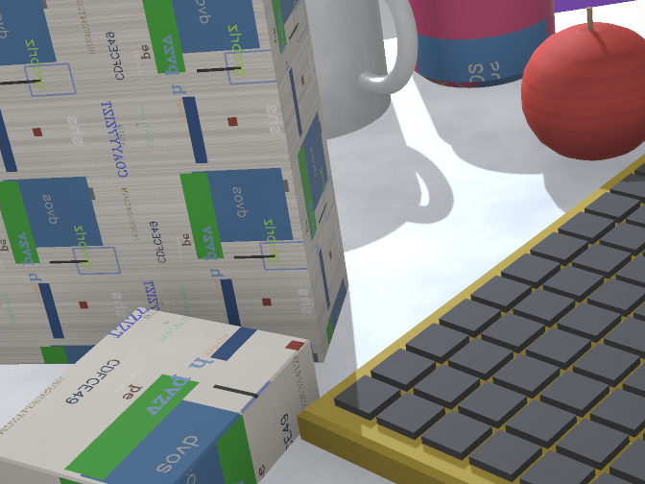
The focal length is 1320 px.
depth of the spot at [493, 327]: 468 mm
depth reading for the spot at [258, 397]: 429 mm
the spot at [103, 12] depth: 439 mm
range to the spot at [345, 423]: 437 mm
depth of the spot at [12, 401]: 501 mm
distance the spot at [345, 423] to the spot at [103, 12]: 159 mm
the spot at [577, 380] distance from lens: 434 mm
